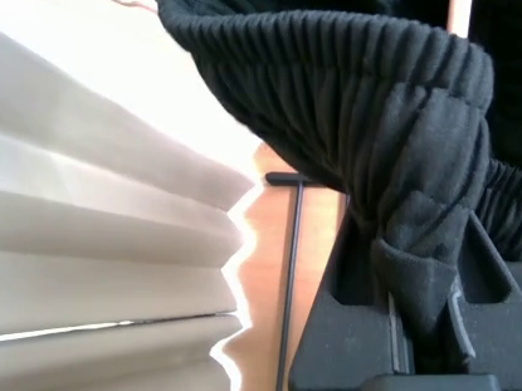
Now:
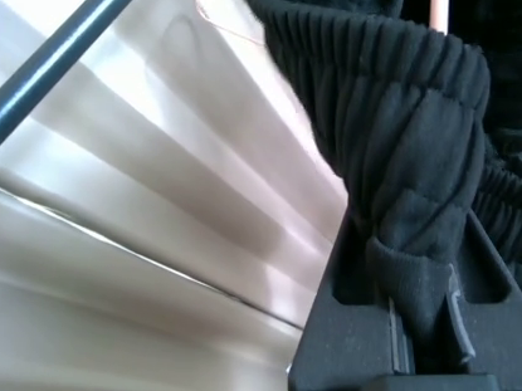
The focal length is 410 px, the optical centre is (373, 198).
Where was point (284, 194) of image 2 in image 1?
[141, 182]
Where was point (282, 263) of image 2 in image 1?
[169, 256]
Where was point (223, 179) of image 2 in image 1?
[44, 195]
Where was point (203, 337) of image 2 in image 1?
[100, 380]
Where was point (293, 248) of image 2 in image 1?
[177, 236]
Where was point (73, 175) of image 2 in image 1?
out of view
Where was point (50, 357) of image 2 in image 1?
out of view
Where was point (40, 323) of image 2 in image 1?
out of view
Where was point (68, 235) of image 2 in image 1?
out of view
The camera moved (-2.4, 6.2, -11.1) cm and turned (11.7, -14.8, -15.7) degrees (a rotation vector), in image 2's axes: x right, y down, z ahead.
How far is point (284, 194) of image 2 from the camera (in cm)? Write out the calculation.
Match in image 1: (141, 182)
Lens distortion: small
Without the rotation = (141, 182) rotated by (-11.7, 14.8, 15.7) degrees = (265, 220)
Disparity in y = 220 - 194 = 26 px
Pixels from centre = 220 - 198 = 22 px
Depth = (focal length × move down - pixels from centre × move ahead) / disparity = (410 × 6.2 - 22 × (-11.1)) / 26 = (2542 - (-244.2)) / 26 = 2786.2 / 26 = 107.2 cm
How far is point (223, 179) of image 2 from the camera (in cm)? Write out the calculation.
Match in image 1: (44, 195)
Lens distortion: too large to triangulate
Depth by eye ≈ 86.9 cm
